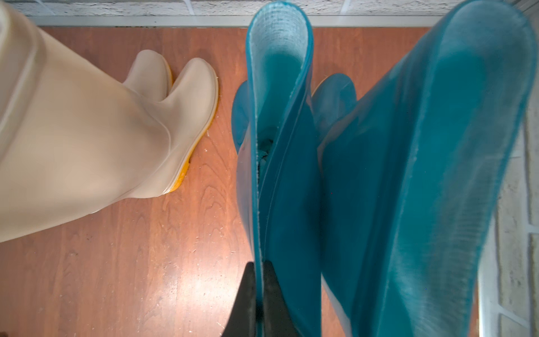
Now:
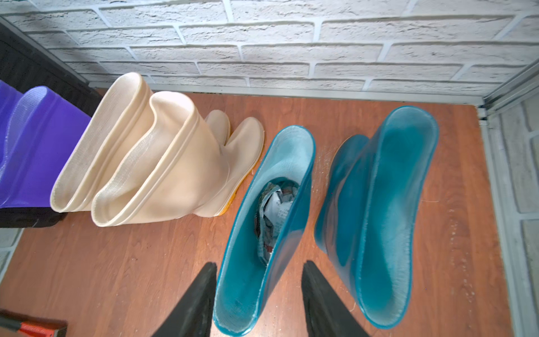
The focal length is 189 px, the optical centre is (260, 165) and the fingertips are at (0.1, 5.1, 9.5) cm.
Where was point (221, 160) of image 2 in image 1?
[147, 121]
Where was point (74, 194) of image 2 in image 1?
out of view
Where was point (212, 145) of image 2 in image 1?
[120, 101]
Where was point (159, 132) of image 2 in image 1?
out of view
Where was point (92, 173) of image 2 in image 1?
out of view
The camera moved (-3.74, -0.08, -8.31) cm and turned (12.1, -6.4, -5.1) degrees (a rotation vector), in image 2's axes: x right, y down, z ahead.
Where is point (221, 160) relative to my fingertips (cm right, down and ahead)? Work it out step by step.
Same point in image 1: (147, 121)
Lens distortion: small
Without the rotation = (147, 121) rotated by (-12.1, 6.4, 5.1) degrees = (179, 155)
Parallax in x = 179 − 221 = -42 px
Pixels from centre = 179 − 260 = -81 px
Depth = (focal length × move right − pixels from centre × move ahead) / parallax = (189 × (-3.74) − (-81) × (-8.31)) / (-42) = (-706.86 − 673.11) / (-42) = -1379.97 / (-42) = 32.9 cm
Right of the camera ≈ -6.6 cm
Down from the camera ≈ -0.8 cm
Offset = (right, down, depth) − fingertips = (-6.6, -0.8, 32.9) − (0.1, 5.1, 9.5) = (-6.7, -5.9, 23.4) cm
Would closing now pinch that exact spot? no
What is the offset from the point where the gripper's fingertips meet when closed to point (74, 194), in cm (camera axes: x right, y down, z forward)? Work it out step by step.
Same point in image 1: out of view, so can't triangulate
Estimated depth ≈ 21.1 cm
Right of the camera ≈ -20.7 cm
Down from the camera ≈ 3.1 cm
Offset = (right, down, depth) − fingertips = (-20.7, 3.1, 21.1) − (0.1, 5.1, 9.5) = (-20.8, -2.0, 11.6) cm
Would closing now pinch that exact spot? no
